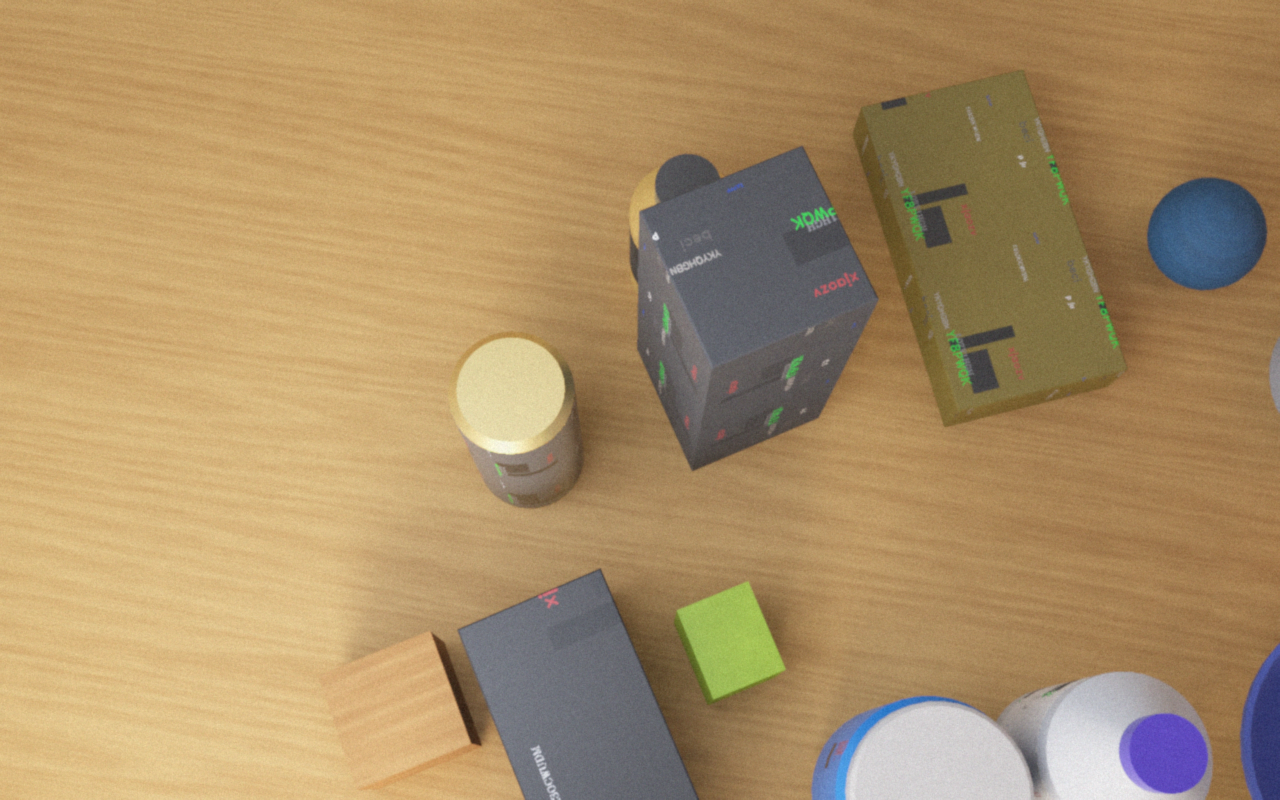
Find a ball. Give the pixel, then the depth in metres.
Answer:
(1207, 233), 0.720 metres

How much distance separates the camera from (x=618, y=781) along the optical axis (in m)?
0.630

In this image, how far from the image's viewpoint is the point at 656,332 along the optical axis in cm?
66.5

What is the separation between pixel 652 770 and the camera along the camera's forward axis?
0.631 meters

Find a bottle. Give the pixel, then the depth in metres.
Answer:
[1111,740], 0.584 metres

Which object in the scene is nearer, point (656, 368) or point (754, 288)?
point (754, 288)

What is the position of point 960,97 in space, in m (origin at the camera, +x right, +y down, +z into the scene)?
(0.165, -0.155, 0.759)

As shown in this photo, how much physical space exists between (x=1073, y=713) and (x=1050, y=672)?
0.382ft

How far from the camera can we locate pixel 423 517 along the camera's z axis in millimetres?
737

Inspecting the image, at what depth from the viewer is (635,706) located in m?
0.638

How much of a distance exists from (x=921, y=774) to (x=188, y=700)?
1.153 ft

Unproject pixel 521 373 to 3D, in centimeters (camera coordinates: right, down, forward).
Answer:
(-4.9, -1.1, 61.7)

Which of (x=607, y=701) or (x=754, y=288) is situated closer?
(x=754, y=288)

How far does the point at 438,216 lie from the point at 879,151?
9.11 inches

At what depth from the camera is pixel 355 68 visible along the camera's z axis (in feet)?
2.621

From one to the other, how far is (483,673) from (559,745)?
0.148ft

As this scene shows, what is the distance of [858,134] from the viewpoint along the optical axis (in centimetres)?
77.7

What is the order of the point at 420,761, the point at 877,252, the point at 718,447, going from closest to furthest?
the point at 420,761 < the point at 718,447 < the point at 877,252

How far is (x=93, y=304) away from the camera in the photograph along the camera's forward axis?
30.08 inches
